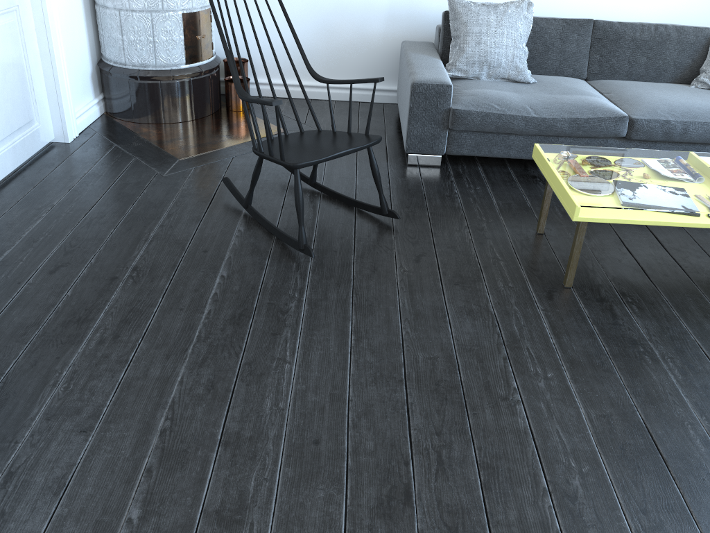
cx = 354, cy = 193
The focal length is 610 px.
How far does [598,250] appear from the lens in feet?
8.81

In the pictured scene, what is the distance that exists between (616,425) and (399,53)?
9.98ft

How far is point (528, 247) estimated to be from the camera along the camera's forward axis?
2675 millimetres

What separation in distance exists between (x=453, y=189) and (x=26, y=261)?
198 centimetres

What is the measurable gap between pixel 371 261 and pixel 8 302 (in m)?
1.34

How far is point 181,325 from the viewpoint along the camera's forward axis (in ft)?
6.84

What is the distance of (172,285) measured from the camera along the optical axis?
2.29m

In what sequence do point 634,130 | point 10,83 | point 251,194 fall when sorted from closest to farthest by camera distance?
1. point 251,194
2. point 10,83
3. point 634,130

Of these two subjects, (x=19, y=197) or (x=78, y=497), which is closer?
(x=78, y=497)

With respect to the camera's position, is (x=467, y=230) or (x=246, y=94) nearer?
(x=246, y=94)

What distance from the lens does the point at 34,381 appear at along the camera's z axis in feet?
5.97

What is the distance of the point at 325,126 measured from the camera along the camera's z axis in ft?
12.9

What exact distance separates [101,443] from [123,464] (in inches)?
4.1

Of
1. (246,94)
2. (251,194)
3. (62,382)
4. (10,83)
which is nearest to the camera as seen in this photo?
(62,382)

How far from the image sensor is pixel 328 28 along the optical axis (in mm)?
4219

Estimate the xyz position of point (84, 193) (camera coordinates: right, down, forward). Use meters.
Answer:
(-1.30, 0.00, 2.92)

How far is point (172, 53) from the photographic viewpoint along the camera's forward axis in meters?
3.67

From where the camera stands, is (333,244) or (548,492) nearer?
(548,492)

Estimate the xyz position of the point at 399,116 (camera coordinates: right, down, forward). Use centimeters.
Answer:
(30, -52, 417)

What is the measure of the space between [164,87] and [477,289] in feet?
7.71

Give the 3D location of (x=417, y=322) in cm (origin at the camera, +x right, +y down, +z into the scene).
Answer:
(22, 46, 216)

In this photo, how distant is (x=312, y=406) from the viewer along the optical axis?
1.79 m

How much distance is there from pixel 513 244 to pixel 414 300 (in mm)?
651
